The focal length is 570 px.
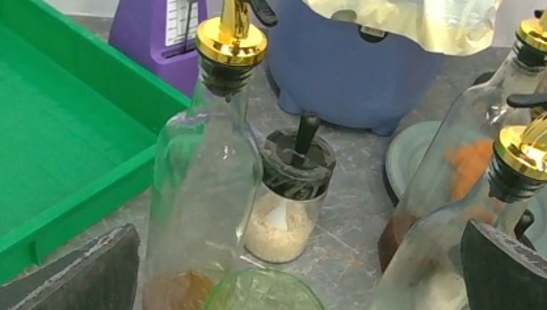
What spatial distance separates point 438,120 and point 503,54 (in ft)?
0.90

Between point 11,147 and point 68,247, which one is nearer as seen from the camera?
point 68,247

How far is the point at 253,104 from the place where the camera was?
673 mm

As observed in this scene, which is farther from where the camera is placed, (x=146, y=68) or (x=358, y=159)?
(x=358, y=159)

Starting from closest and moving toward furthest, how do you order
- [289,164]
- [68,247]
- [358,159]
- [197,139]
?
[197,139] < [289,164] < [68,247] < [358,159]

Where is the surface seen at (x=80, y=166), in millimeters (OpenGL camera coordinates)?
(-181, -11, -545)

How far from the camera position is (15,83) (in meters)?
0.61

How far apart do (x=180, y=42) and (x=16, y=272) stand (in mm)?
280

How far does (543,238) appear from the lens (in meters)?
0.59

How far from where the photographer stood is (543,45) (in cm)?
36.7

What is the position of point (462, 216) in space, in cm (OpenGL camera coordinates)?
(10.0, -3.2, -29.1)

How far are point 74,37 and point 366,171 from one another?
34.4cm

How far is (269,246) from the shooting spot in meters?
0.50

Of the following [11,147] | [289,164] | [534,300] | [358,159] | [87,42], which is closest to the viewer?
[534,300]

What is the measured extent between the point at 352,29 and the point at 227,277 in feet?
0.96

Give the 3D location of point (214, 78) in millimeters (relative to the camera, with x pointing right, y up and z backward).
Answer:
(-29, 38, -283)

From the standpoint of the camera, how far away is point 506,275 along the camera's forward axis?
0.373 ft

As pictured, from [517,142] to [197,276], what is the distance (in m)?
0.21

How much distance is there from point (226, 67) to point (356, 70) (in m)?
0.33

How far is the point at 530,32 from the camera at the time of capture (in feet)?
1.21

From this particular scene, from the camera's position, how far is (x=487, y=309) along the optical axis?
125mm

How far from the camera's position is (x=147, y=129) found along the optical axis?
0.60m

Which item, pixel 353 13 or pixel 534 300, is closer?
pixel 534 300
